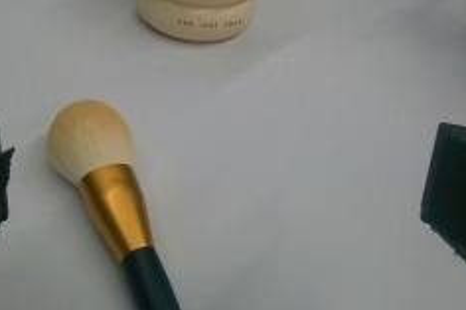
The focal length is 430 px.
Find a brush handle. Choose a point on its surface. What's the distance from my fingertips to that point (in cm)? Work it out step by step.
Where the fingertips would meet: pixel (212, 137), depth ≈ 11.4 cm
Brush handle: pixel (153, 295), depth ≈ 18.0 cm
Ahead = object depth - fingertip depth = 18.0 - 11.4 = 6.6 cm
Right of the fingertips ≈ -1.9 cm
Down from the fingertips ≈ 7.1 cm
Straight-line distance = sqrt(ahead^2 + right^2 + down^2) = sqrt(6.6^2 + (-1.9)^2 + 7.1^2) = 9.9 cm
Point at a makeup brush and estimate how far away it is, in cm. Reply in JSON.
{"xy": [89, 133], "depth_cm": 22.3}
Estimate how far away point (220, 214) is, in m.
0.231
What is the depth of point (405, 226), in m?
0.238
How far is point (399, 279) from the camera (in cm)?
21.3
